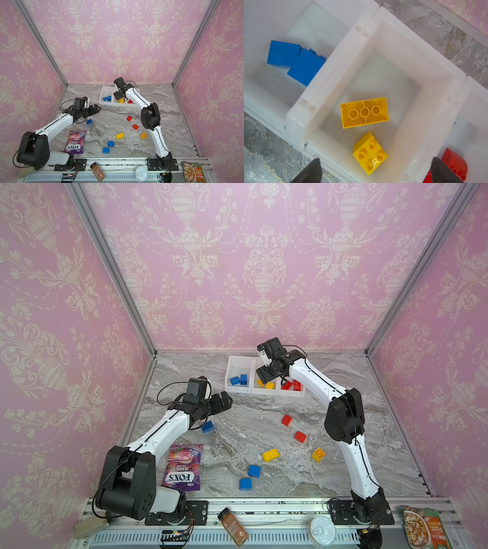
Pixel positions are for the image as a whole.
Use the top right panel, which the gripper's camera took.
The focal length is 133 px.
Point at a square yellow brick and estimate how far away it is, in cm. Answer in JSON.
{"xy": [370, 152], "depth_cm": 16.4}
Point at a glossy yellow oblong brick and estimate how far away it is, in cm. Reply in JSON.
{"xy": [364, 112], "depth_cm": 18.5}
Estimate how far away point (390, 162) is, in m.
0.16
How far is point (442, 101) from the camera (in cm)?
14.3
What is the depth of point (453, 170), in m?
0.20
